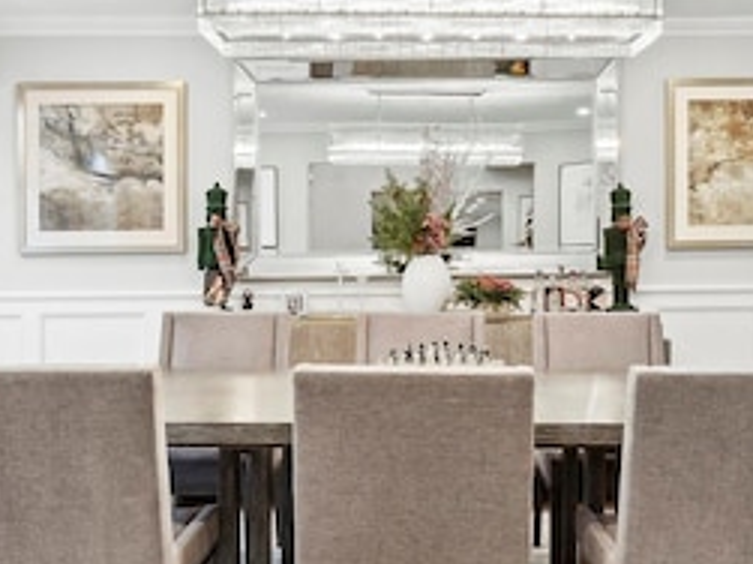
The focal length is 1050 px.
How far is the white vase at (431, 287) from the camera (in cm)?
403.9
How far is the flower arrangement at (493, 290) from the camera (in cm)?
493.6
